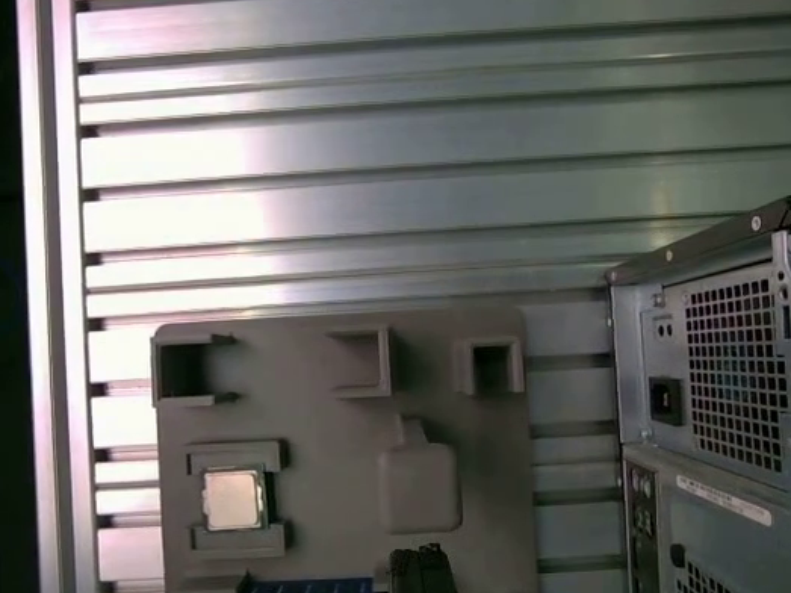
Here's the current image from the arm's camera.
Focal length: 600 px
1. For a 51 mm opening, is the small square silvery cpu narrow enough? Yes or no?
Yes.
